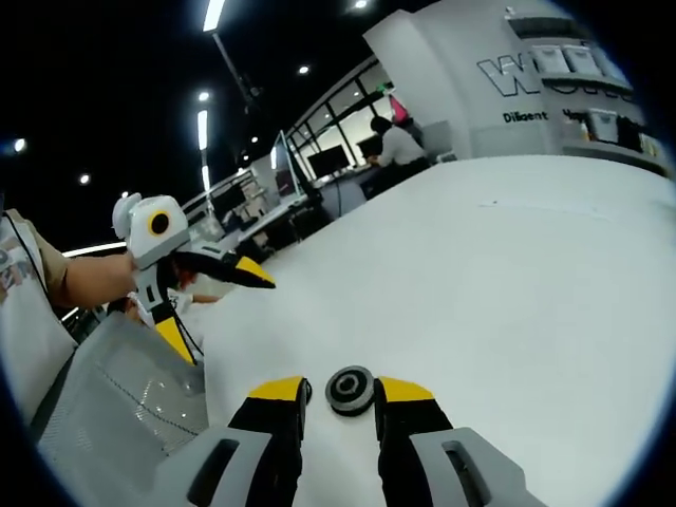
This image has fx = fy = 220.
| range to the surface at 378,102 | 250.8 cm |
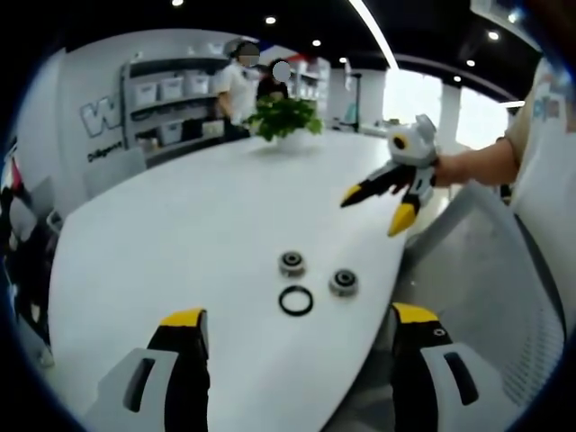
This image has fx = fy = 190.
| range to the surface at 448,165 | 23.6 cm |
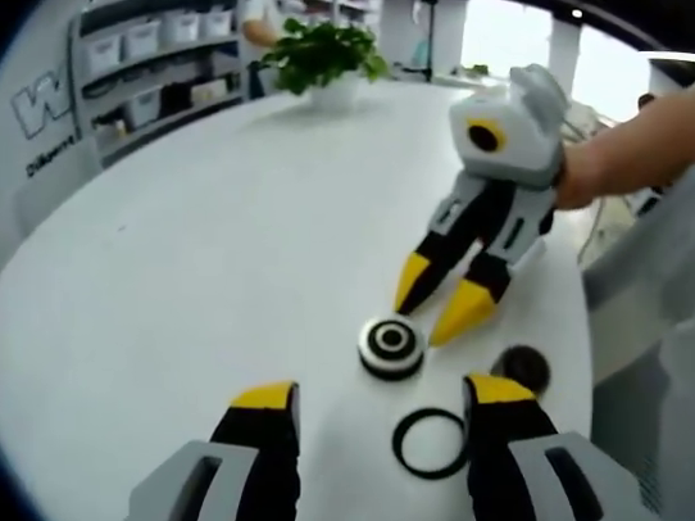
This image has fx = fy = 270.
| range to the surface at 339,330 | 19.3 cm |
